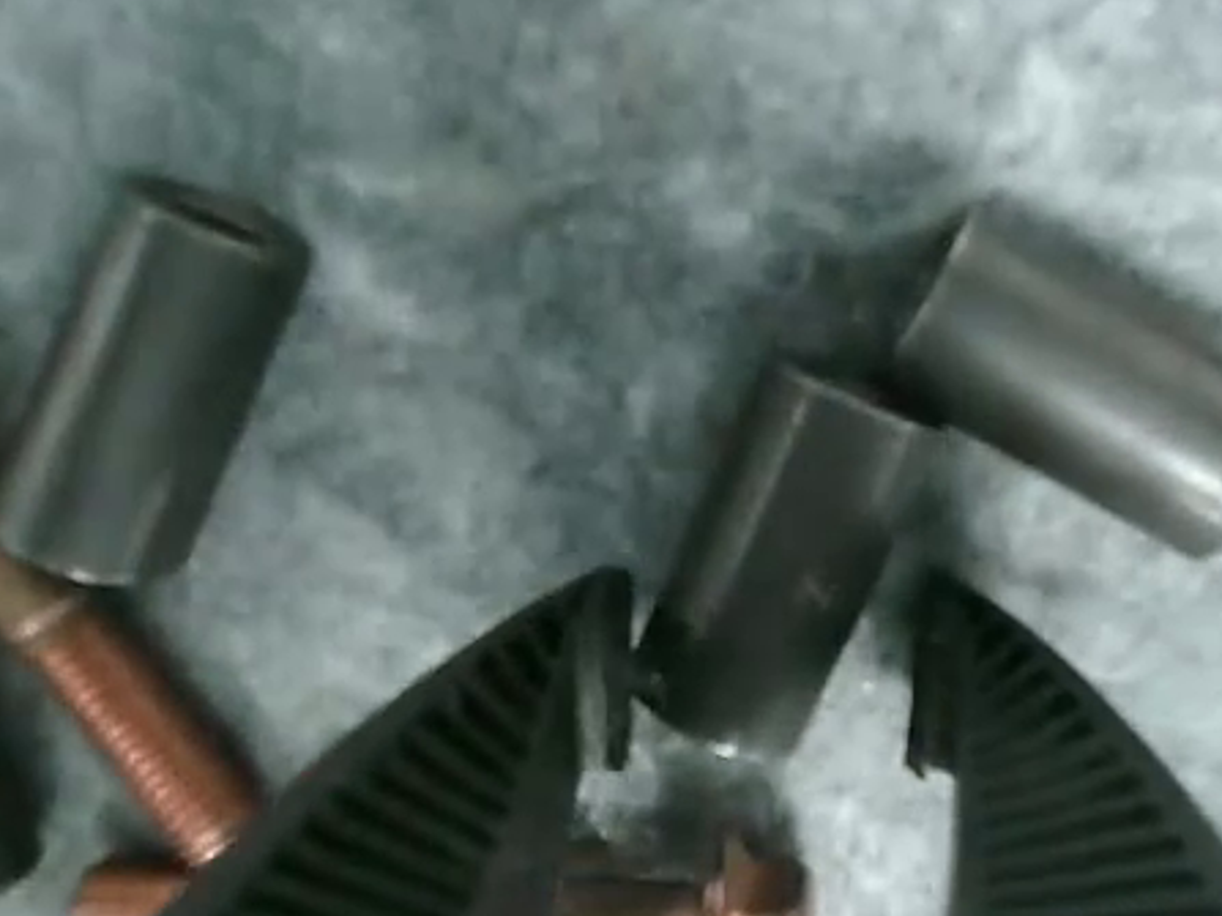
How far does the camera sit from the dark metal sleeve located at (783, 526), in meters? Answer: 0.105 meters from the camera.
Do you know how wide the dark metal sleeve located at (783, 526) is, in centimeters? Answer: Probably around 1.6 centimeters.
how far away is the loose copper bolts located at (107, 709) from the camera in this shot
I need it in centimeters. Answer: Looks like 11.8 centimeters.
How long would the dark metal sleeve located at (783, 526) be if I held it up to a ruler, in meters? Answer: It measures roughly 0.034 meters.
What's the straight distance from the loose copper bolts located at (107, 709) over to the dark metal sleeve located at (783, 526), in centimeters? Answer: Around 6.8 centimeters.
